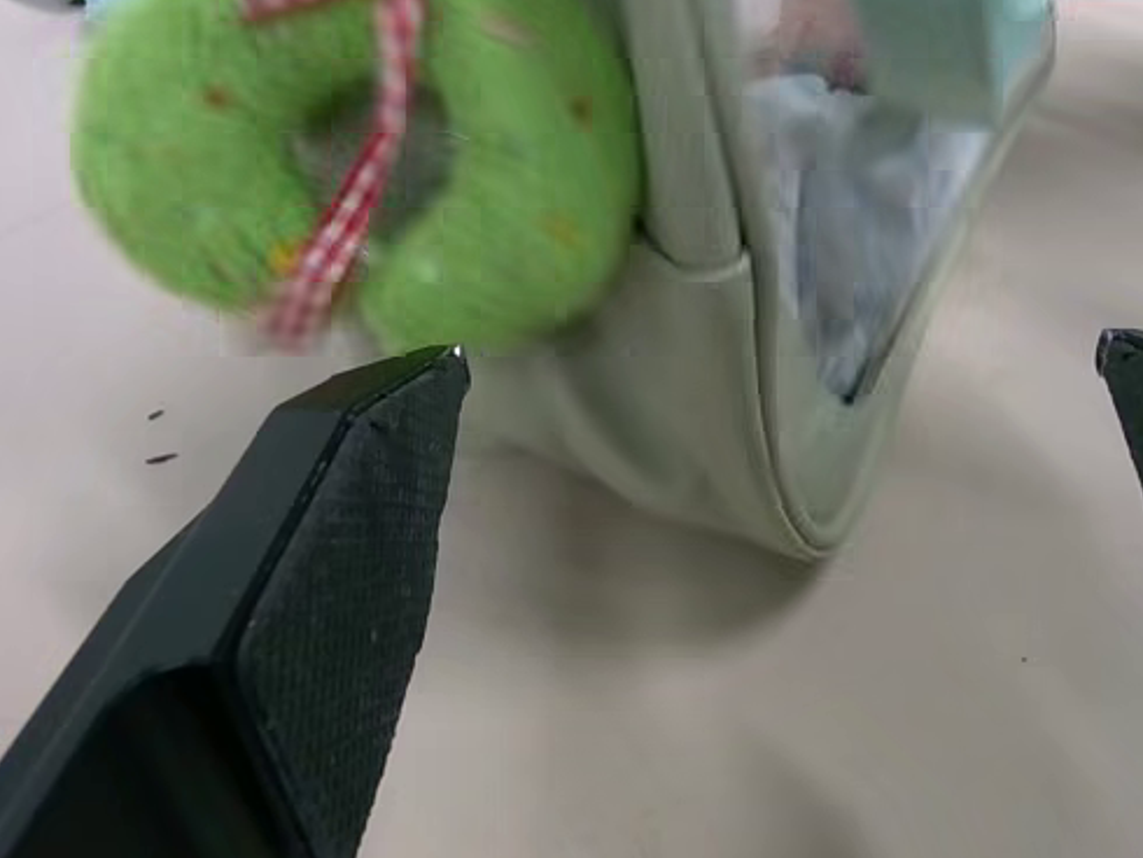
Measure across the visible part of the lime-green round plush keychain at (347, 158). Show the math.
Actual span ≈ 6.5 cm
Edges: (154, 278), (584, 11)
Span in pixels = sqrt((584 - 154)^2 + (278 - 11)^2) = 506 px
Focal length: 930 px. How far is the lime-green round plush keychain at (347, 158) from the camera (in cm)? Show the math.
Distance = focal length * actual span / span in pixels = 930 * 6.5 / 506 = 11.9 cm
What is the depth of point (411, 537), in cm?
8.3
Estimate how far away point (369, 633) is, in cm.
7.3
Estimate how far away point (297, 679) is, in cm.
6.2
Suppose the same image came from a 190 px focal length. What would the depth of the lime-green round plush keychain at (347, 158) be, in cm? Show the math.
Distance = focal length * actual span / span in pixels = 190 * 6.5 / 506 = 2.4 cm
